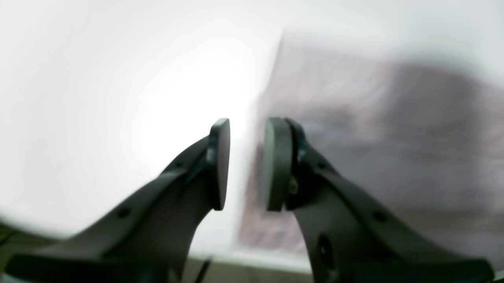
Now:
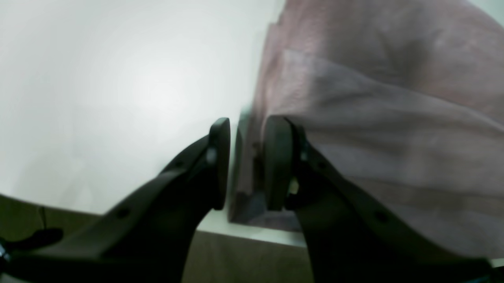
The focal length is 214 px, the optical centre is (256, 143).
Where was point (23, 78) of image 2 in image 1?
[102, 149]
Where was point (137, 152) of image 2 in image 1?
hidden
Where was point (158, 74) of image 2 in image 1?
[184, 137]
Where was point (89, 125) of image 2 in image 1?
[142, 176]
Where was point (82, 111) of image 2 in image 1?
[137, 167]
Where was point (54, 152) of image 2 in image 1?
[120, 197]
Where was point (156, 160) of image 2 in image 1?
hidden
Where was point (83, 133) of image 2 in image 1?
[138, 181]
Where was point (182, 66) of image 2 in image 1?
[200, 129]
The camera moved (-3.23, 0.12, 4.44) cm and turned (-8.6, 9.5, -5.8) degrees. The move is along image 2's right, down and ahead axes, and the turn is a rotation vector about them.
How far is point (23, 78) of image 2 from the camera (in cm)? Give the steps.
Match in image 1: (102, 149)
Lens distortion: too large to triangulate
Depth ≈ 13.0 cm
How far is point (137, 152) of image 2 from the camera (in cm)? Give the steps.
Match in image 1: hidden, so can't triangulate
Depth ≈ 14.5 cm
